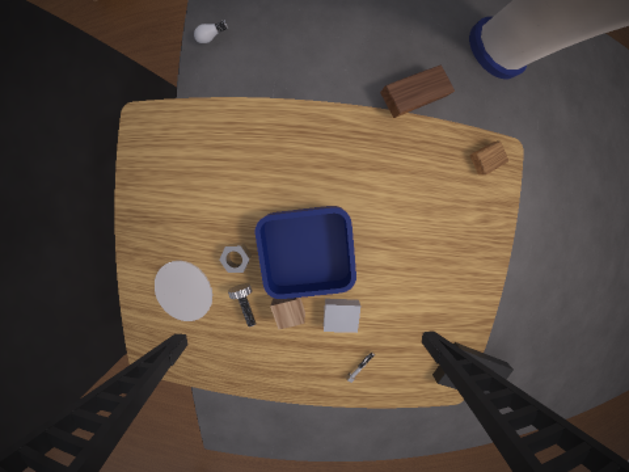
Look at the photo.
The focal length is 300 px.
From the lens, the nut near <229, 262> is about 35cm away.
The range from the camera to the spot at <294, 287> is 35cm.
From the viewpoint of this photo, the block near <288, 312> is 34cm away.
